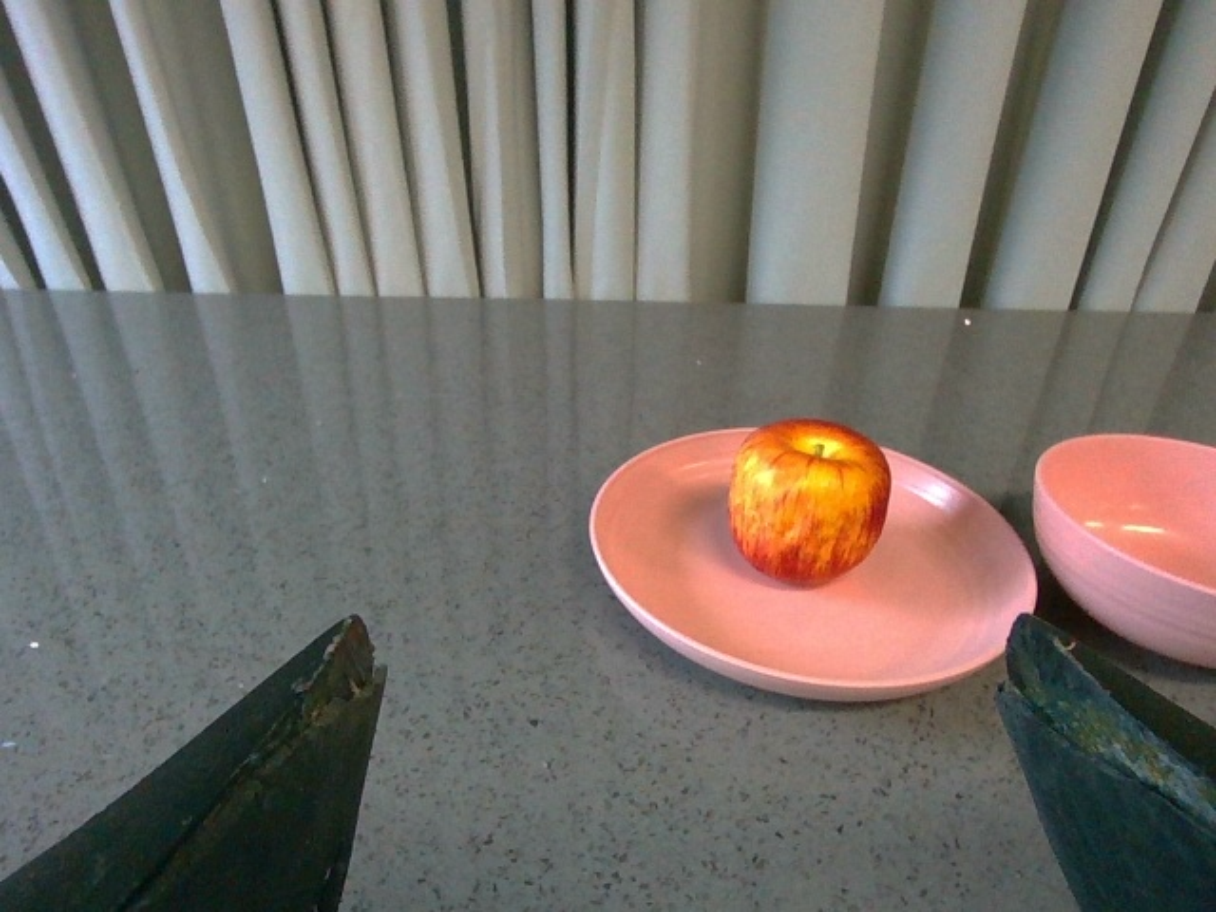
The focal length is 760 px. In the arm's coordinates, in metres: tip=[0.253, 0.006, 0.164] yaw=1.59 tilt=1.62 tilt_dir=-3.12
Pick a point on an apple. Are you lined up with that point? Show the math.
Apple: at (808, 498)
Going straight down, the gripper lands: below the picture
Error right in the picture ~ 0.077 m
Error up in the picture ~ 0.186 m
Picture right, in the arm's axes = (cos(yaw), sin(yaw)) = (cos(1.59), sin(1.59)) = (-0.019, 1.000)
Picture up, in the arm's axes = (-sin(yaw), cos(yaw)) = (-1.000, -0.019)
Move = error right * picture right + error up * picture up = 0.077 * (-0.019, 1.000) + 0.186 * (-1.000, -0.019) = (-0.187, 0.073) m
Target = tip + move = (0.253, 0.006) + (-0.187, 0.073) = (0.066, 0.079) m
Length of the move = sqrt((-0.187)**2 + 0.073**2) = 0.201 m
Lined up (within 0.02 m)? 0.201 >= 0.02, so no
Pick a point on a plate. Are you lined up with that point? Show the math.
Plate: at (922, 612)
Going straight down, the gripper lands: below the picture
Error right in the picture ~ 0.133 m
Error up in the picture ~ 0.179 m
Picture right, in the arm's axes = (cos(yaw), sin(yaw)) = (cos(1.59), sin(1.59)) = (-0.019, 1.000)
Picture up, in the arm's axes = (-sin(yaw), cos(yaw)) = (-1.000, -0.019)
Move = error right * picture right + error up * picture up = 0.133 * (-0.019, 1.000) + 0.179 * (-1.000, -0.019) = (-0.182, 0.130) m
Target = tip + move = (0.253, 0.006) + (-0.182, 0.130) = (0.071, 0.136) m
Length of the move = sqrt((-0.182)**2 + 0.130**2) = 0.224 m
Lined up (within 0.02 m)? 0.224 >= 0.02, so no
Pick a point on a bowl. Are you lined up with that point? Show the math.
Bowl: at (1125, 502)
Going straight down, the gripper lands: below the picture
Error right in the picture ~ 0.251 m
Error up in the picture ~ 0.237 m
Picture right, in the arm's axes = (cos(yaw), sin(yaw)) = (cos(1.59), sin(1.59)) = (-0.019, 1.000)
Picture up, in the arm's axes = (-sin(yaw), cos(yaw)) = (-1.000, -0.019)
Move = error right * picture right + error up * picture up = 0.251 * (-0.019, 1.000) + 0.237 * (-1.000, -0.019) = (-0.242, 0.246) m
Target = tip + move = (0.253, 0.006) + (-0.242, 0.246) = (0.011, 0.252) m
Length of the move = sqrt((-0.242)**2 + 0.246**2) = 0.345 m
Lined up (within 0.02 m)? 0.345 >= 0.02, so no
